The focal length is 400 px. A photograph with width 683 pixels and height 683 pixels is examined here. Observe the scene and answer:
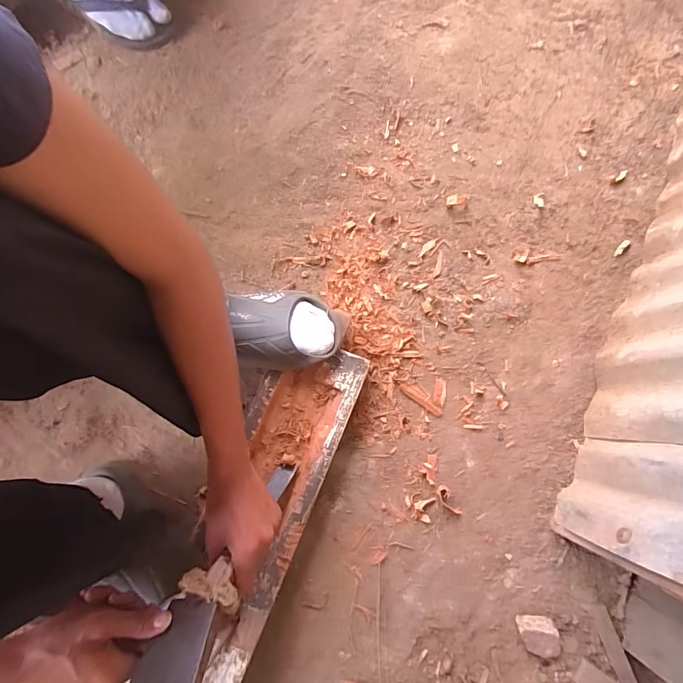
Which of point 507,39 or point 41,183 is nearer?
point 41,183

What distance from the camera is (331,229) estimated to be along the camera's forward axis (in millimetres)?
694

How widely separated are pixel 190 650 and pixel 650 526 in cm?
48.7

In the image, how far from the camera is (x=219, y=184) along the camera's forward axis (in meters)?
0.689

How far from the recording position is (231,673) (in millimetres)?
504

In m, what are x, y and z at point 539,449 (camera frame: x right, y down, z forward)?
(0.303, 0.164, 0.624)

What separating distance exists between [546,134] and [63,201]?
30.78 inches

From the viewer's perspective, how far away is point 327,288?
669mm

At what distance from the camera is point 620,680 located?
562 mm

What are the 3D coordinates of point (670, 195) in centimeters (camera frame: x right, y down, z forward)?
(53.5, -23.7, 65.4)

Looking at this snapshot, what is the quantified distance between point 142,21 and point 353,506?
0.899 metres

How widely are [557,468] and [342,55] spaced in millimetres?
807

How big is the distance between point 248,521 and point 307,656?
262mm

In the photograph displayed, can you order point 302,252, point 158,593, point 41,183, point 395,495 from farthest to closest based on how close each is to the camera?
point 302,252 > point 395,495 > point 158,593 > point 41,183

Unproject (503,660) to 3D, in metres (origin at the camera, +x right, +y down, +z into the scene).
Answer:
(0.229, 0.450, 0.583)

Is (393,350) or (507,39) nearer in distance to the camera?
(393,350)

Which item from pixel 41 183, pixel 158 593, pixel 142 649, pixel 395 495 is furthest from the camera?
pixel 395 495

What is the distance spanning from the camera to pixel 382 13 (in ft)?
2.471

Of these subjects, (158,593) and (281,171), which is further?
(281,171)

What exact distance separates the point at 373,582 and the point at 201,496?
0.901ft

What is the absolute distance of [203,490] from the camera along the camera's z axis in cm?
59.8

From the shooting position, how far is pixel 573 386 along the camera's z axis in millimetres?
638

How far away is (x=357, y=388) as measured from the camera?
0.582 m
